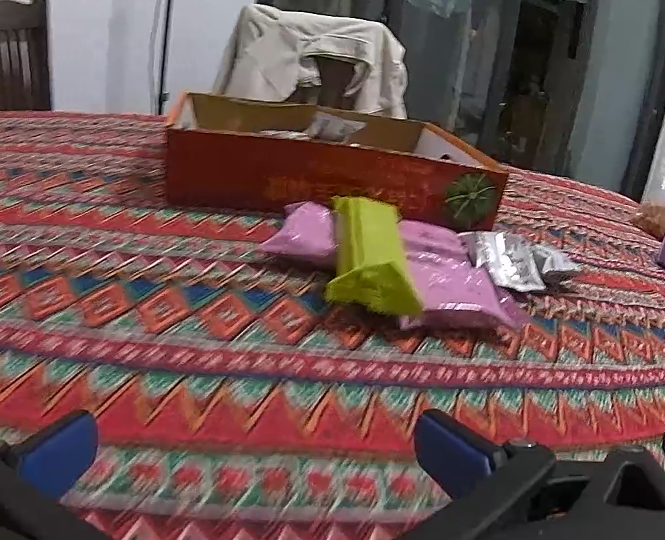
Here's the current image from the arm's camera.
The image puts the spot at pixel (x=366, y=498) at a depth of 18.1 cm.
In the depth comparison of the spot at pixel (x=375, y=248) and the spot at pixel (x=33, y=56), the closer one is the spot at pixel (x=375, y=248).
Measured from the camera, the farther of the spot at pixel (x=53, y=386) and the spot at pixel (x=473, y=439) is the spot at pixel (x=53, y=386).
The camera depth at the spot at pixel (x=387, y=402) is 23.6 cm.
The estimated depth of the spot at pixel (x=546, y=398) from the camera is 26.2 cm.
